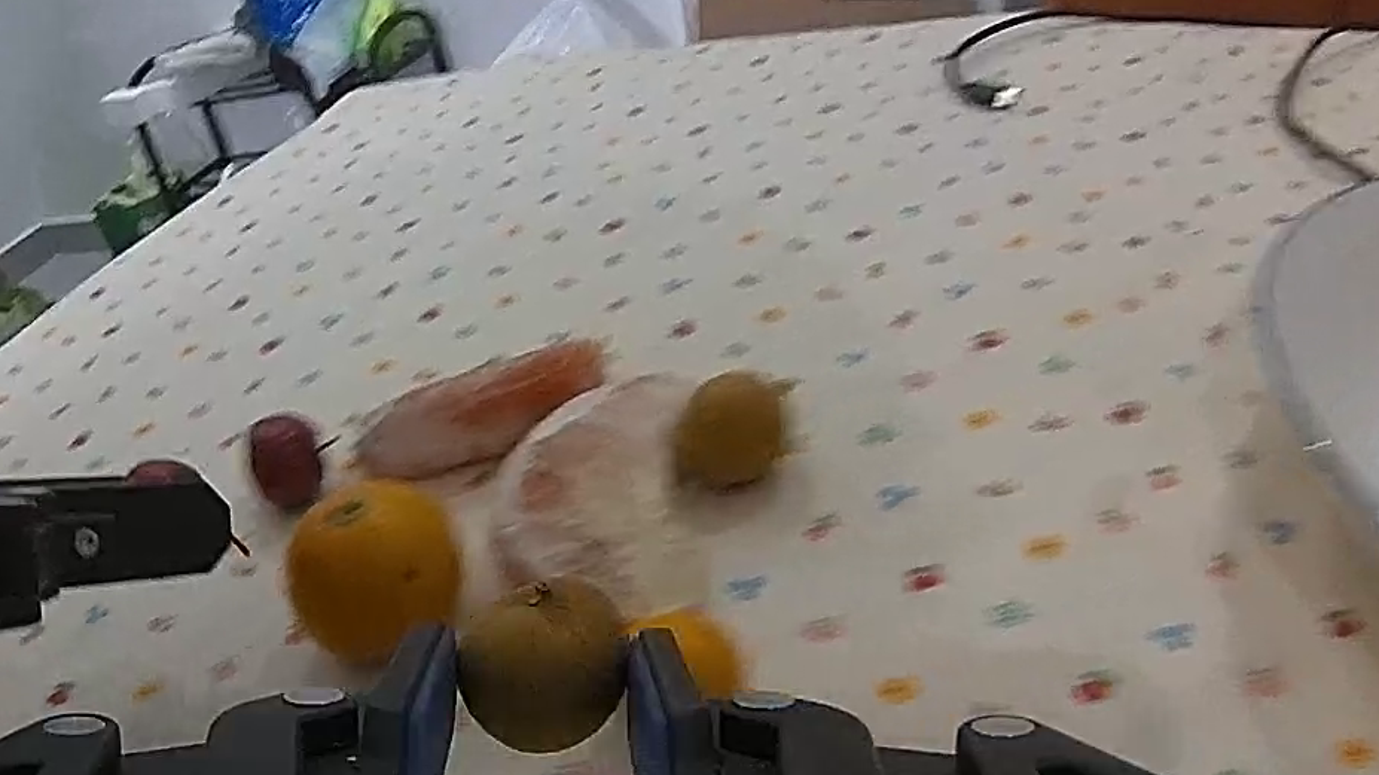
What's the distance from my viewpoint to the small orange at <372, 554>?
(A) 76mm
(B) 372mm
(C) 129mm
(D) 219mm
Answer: (D)
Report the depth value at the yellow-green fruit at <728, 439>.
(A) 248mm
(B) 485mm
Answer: (A)
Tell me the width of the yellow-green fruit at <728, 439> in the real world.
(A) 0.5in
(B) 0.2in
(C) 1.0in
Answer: (C)
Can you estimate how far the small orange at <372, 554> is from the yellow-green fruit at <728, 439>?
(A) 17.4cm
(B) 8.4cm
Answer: (B)
